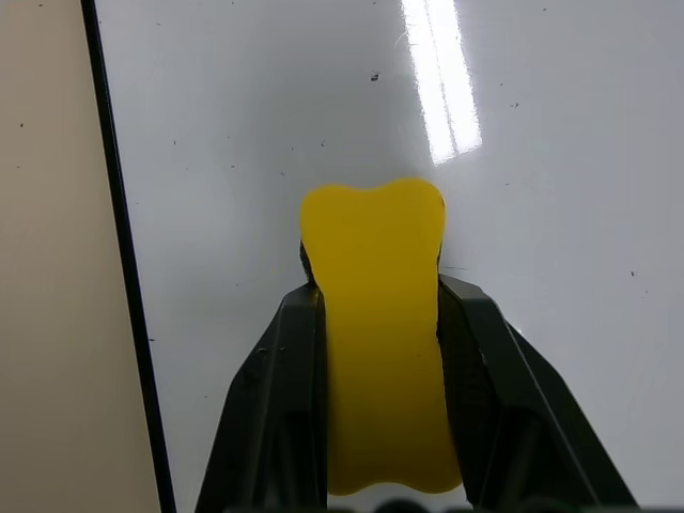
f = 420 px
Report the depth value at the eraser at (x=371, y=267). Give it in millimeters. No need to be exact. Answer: about 85 mm
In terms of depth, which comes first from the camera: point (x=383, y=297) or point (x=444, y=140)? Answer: point (x=383, y=297)
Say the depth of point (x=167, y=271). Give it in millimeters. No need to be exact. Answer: about 120 mm
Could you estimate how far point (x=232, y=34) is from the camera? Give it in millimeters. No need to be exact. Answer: about 121 mm
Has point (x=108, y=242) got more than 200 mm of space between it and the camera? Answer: nope
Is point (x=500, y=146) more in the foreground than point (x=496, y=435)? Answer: nope
